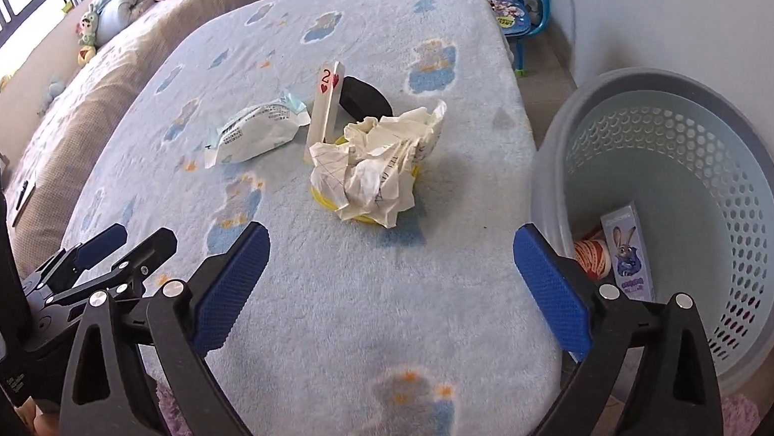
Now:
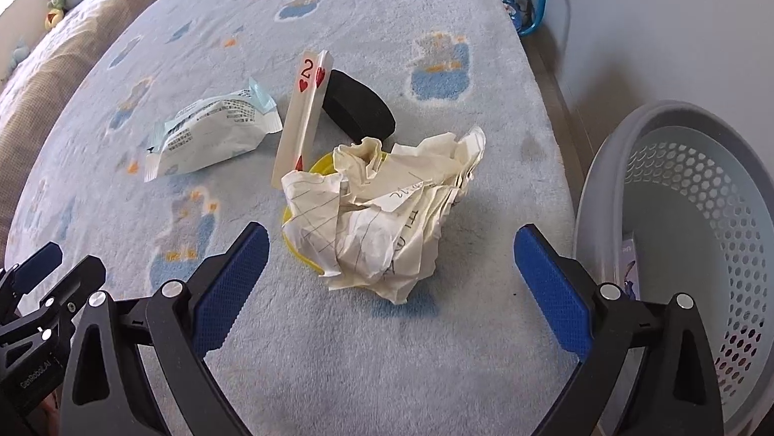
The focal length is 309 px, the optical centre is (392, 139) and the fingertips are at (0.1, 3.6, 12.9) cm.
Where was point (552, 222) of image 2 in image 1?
[517, 173]
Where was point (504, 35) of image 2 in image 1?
[486, 35]
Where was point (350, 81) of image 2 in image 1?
[359, 83]
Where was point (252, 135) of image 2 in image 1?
[288, 129]
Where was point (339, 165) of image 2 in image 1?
[348, 135]
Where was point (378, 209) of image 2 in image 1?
[370, 157]
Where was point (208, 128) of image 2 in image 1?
[254, 126]
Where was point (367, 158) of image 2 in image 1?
[368, 131]
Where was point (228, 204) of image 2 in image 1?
[271, 181]
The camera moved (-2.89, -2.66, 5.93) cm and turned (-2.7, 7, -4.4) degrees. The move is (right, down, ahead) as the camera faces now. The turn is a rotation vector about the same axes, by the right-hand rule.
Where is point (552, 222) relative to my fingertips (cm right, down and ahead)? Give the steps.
Match in image 1: (517, 173)
Lens distortion: too large to triangulate
Depth ≈ 14.9 cm
Right of the camera ≈ 8.8 cm
Down from the camera ≈ 4.5 cm
Offset = (right, down, depth) − fingertips = (8.8, 4.5, 14.9) − (0.1, 3.6, 12.9) = (8.7, 0.9, 2.0) cm
Between the fingers? no
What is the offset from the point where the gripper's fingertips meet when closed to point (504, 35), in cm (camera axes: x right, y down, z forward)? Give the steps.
Match in image 1: (486, 35)
Lens distortion: small
Corrected for the turn = (486, 35) rotated by (2.7, -7, 4.4) degrees = (455, 28)
Parallax in x = 455 − 504 = -49 px
Pixels from centre = 455 − 392 = 63 px
Depth = (focal length × move right − pixels from centre × move ahead) / parallax = (309 × (-2.89) − 63 × 5.93) / (-49) = (-893.01 − 373.59) / (-49) = -1266.6 / (-49) = 25.8 cm
Right of the camera ≈ 10.3 cm
Down from the camera ≈ -9.6 cm
Offset = (right, down, depth) − fingertips = (10.3, -9.6, 25.8) − (0.1, 3.6, 12.9) = (10.2, -13.2, 12.9) cm
Between the fingers? no
